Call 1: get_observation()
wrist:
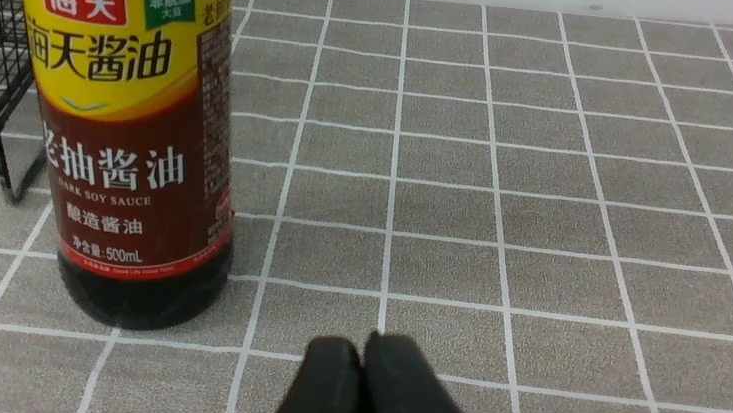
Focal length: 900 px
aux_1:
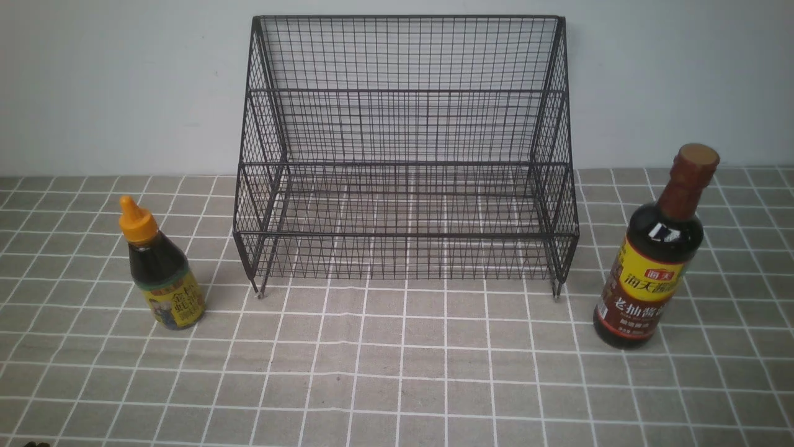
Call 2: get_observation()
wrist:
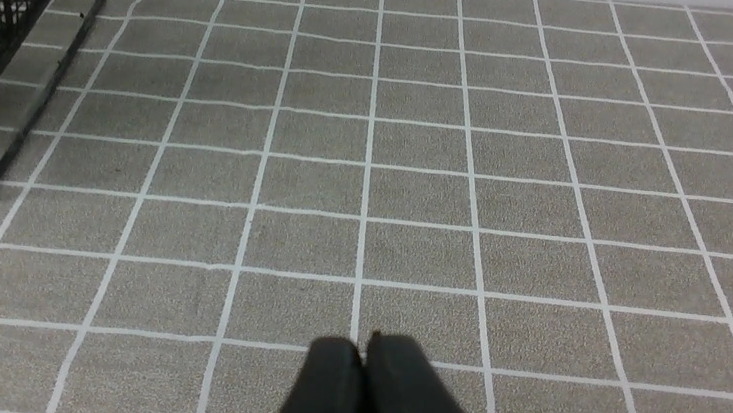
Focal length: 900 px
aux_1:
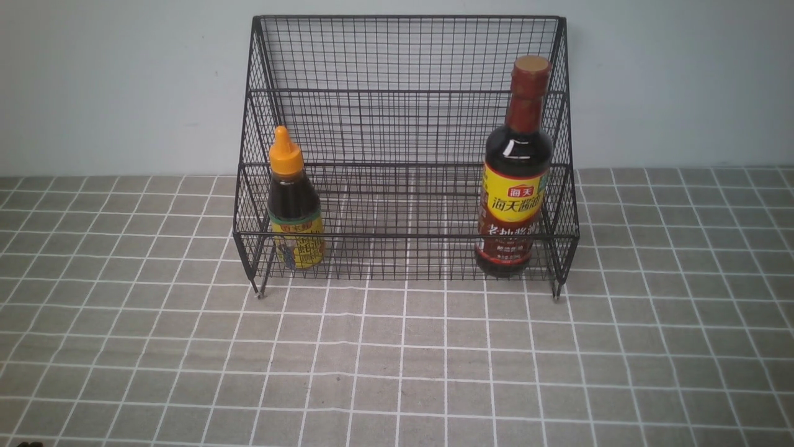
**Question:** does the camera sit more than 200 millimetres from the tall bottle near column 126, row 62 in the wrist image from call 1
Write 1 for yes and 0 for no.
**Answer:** 1

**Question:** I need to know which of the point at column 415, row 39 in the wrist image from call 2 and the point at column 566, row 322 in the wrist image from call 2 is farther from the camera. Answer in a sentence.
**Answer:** Comparing the point at column 415, row 39 in the wrist image from call 2 with the point at column 566, row 322 in the wrist image from call 2, the object at greater depth is the point at column 415, row 39 in the wrist image from call 2.

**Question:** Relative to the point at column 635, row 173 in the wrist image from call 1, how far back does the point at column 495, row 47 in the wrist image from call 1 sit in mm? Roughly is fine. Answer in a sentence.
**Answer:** The range offset of the point at column 495, row 47 in the wrist image from call 1 beyond the point at column 635, row 173 in the wrist image from call 1 is 91 millimetres.

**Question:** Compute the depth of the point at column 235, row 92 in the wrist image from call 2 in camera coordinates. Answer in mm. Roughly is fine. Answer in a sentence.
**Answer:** In camera coordinates, the point at column 235, row 92 in the wrist image from call 2 has a depth of 464 millimetres.

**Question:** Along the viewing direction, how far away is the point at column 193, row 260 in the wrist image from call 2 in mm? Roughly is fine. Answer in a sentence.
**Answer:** The distance from the camera to the point at column 193, row 260 in the wrist image from call 2 comes out to 364 millimetres.

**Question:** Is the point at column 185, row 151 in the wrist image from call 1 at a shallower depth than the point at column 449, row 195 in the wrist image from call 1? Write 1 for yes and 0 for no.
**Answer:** 1

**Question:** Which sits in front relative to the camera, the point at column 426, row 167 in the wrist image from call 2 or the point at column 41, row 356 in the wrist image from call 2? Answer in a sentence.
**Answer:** Of the point at column 426, row 167 in the wrist image from call 2 and the point at column 41, row 356 in the wrist image from call 2, nearest the camera position is the point at column 41, row 356 in the wrist image from call 2.

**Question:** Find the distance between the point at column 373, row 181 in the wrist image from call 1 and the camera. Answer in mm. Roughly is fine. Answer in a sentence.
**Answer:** The point at column 373, row 181 in the wrist image from call 1 is at a depth of 422 millimetres.

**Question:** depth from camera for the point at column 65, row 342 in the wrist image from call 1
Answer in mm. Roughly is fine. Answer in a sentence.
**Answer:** Relative to the camera, the point at column 65, row 342 in the wrist image from call 1 sits at a depth of 328 millimetres.

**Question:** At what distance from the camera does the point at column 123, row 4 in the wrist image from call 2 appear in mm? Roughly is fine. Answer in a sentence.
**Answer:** The camera is separated from the point at column 123, row 4 in the wrist image from call 2 by 530 millimetres.

